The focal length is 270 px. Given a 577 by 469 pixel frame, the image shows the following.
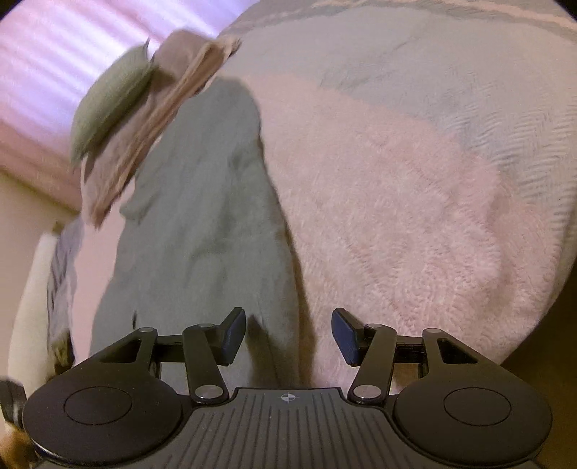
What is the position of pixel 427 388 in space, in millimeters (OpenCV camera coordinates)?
(35, 35, 55)

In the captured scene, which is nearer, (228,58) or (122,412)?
(122,412)

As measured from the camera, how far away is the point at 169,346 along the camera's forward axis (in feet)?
0.263

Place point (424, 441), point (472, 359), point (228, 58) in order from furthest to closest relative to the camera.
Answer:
point (228, 58)
point (472, 359)
point (424, 441)

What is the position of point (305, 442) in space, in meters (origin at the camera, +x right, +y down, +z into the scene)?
(0.003, 0.038, 0.043)

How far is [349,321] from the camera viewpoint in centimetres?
10.5

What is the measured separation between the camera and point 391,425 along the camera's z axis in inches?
1.83

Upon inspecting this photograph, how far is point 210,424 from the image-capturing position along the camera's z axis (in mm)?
47

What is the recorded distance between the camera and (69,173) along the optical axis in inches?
51.50

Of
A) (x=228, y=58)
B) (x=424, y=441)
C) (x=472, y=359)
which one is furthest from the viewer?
(x=228, y=58)

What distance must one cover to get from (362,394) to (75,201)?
2122 mm

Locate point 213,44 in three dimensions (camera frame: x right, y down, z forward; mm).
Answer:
(-223, -591, 583)

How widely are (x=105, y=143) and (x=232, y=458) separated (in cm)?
94.2

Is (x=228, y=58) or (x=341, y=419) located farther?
(x=228, y=58)

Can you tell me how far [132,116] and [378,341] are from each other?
875 mm

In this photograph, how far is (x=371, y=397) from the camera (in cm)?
5.5

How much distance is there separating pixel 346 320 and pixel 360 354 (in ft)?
0.066

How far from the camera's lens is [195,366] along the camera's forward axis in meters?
0.067

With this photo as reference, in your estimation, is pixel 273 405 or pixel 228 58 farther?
pixel 228 58

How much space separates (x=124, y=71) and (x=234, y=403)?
887 millimetres

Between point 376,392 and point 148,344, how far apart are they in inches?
2.74

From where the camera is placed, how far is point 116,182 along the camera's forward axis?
0.697 m

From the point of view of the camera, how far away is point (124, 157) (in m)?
0.672
